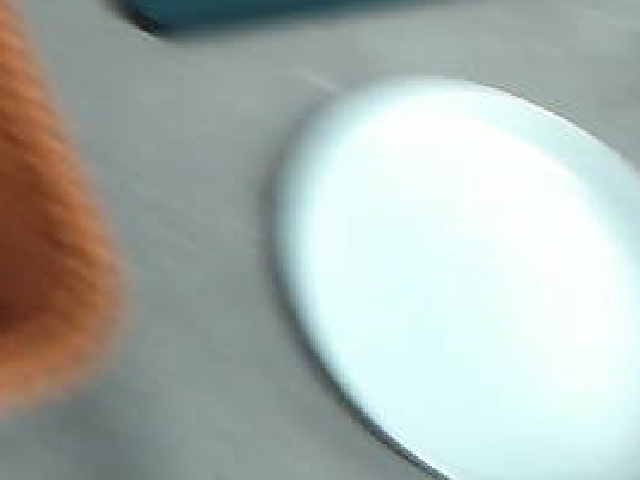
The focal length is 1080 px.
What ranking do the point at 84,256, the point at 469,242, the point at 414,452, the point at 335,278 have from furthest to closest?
the point at 469,242 > the point at 335,278 > the point at 414,452 > the point at 84,256

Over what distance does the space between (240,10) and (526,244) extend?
160 millimetres

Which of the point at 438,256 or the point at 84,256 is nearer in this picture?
the point at 84,256

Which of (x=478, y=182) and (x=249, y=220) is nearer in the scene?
(x=249, y=220)

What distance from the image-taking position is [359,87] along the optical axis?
484mm

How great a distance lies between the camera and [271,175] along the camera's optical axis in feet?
1.453

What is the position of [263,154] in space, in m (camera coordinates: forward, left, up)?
(0.447, 0.023, 0.036)

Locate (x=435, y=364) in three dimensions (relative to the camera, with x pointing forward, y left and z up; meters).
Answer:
(0.422, -0.045, -0.048)

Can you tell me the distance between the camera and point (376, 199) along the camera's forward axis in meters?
0.449

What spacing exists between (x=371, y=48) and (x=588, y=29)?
12.7 centimetres

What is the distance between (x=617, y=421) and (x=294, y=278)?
0.143 m

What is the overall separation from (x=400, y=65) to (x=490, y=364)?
0.489 feet

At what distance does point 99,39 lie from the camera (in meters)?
0.446

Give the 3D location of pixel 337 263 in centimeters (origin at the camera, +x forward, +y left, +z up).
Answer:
(42.7, -0.7, -0.9)

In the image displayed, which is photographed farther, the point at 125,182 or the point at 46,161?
the point at 125,182

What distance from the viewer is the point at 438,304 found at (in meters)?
0.436

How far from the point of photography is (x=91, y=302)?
1.043 feet

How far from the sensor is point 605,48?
1.814 ft

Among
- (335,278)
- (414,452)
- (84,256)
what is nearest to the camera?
(84,256)

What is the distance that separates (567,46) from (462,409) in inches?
8.51

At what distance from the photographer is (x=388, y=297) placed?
0.429 metres

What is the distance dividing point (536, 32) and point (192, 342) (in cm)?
25.4

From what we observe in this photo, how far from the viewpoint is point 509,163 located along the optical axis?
1.593 ft
